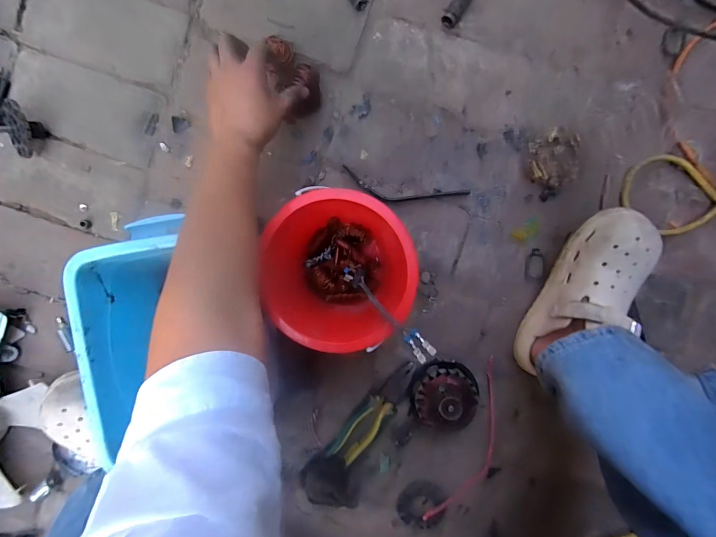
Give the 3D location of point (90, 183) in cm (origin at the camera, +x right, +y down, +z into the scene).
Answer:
(-40.7, -12.9, 53.0)

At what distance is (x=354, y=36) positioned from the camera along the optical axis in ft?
1.659

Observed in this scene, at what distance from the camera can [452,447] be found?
54.1cm

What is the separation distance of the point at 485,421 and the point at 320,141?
0.492m

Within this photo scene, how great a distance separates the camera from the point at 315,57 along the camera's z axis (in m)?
0.508

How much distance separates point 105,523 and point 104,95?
22.91 inches

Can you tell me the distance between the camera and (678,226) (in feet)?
1.690

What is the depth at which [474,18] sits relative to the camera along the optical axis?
50.3 cm

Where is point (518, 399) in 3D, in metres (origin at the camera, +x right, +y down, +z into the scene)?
(0.252, 0.205, 0.544)

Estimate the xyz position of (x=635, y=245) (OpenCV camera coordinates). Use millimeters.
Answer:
(330, -28, 414)

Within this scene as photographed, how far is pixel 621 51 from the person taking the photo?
49.8cm

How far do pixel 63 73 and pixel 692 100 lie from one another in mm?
927

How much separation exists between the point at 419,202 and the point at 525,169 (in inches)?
6.34

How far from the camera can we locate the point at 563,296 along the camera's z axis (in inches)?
18.27

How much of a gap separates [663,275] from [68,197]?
0.900m

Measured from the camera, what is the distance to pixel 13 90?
0.513 m

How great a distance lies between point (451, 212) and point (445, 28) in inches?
10.53

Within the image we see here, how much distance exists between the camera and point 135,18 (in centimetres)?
50.7
